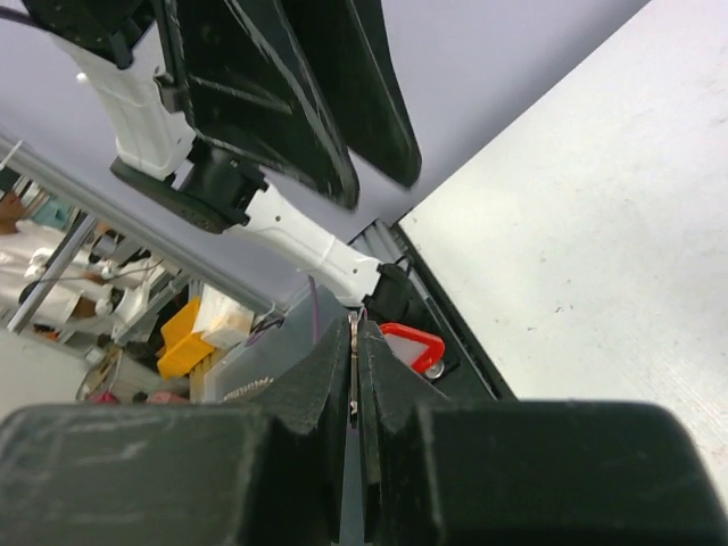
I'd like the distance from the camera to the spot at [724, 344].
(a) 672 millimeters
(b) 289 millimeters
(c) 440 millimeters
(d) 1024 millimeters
c
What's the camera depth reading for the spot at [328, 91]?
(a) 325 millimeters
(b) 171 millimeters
b
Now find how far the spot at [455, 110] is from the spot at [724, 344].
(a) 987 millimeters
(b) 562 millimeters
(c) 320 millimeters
b
